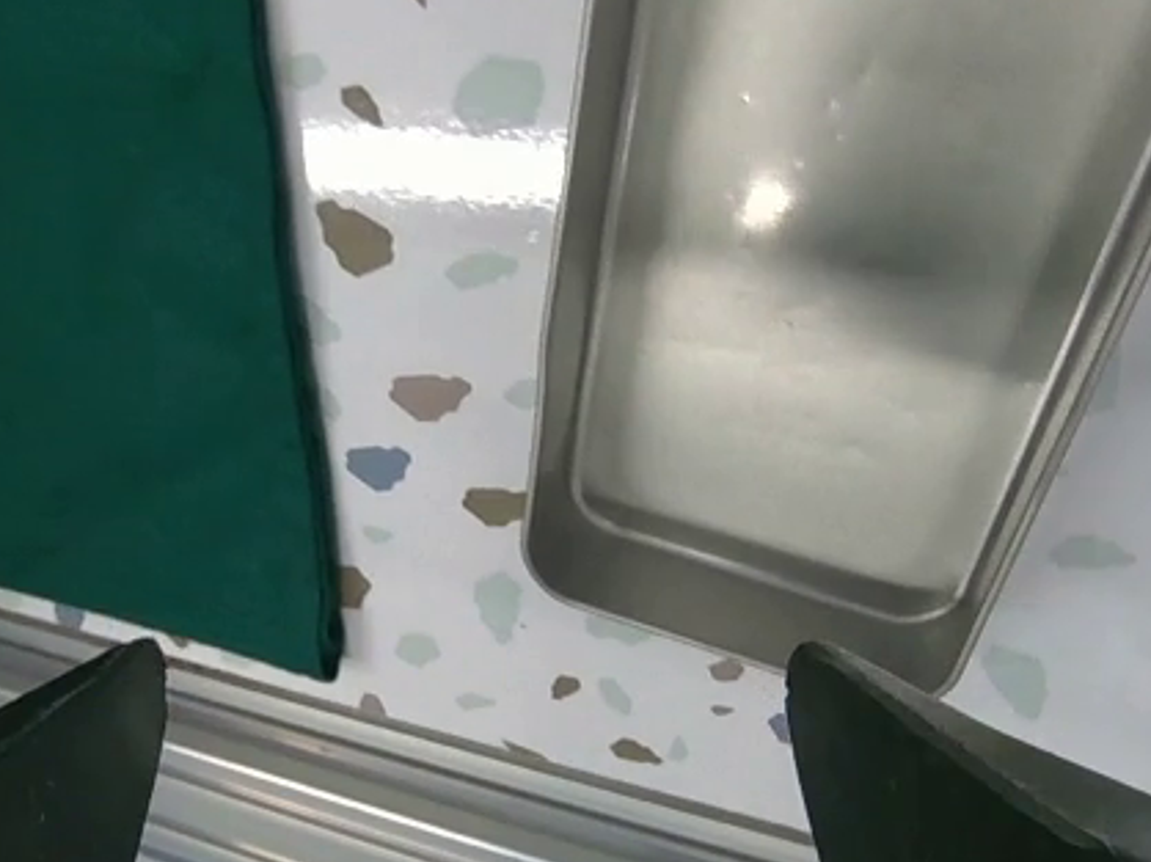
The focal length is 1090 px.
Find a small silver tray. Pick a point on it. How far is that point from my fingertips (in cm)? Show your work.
Where the fingertips would meet: at (474, 662), depth ≈ 14.9 cm
Small silver tray: at (899, 103), depth ≈ 17.9 cm
Ahead = object depth - fingertip depth = 17.9 - 14.9 = 3.0 cm
Right of the fingertips ≈ 7.0 cm
Down from the fingertips ≈ -8.9 cm
Straight-line distance = √(ahead² + right² + down²) = √(3.0² + 7.0² + (-8.9)²) = 11.7 cm
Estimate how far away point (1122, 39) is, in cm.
16.2
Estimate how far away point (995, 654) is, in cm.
22.5
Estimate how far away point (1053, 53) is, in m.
0.166
